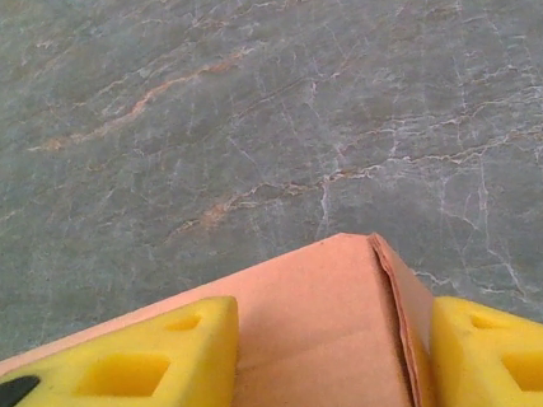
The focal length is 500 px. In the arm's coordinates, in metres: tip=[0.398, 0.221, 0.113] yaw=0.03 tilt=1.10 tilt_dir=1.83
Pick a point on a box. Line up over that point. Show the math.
Box: pixel (335, 313)
Spot straight below the gripper: (337, 321)
Error right in the picture ≈ 0.002 m
Error up in the picture ≈ 0.001 m
Picture right, in the arm's axes = (cos(yaw), sin(yaw)) = (cos(0.03), sin(0.03)) = (1.000, 0.030)
Picture up, in the arm's axes = (-sin(yaw), cos(yaw)) = (-0.030, 1.000)
Move = error right × picture right + error up × picture up = 0.002 × (1.000, 0.030) + 0.001 × (-0.030, 1.000) = (0.002, 0.001) m
Goal = tip + move = (0.398, 0.221) + (0.002, 0.001) = (0.400, 0.222) m
Length of the move = √(0.002² + 0.001²) = 0.002 m
Lined up before the move (within 0.02 m)? 0.002 < 0.02, so yes
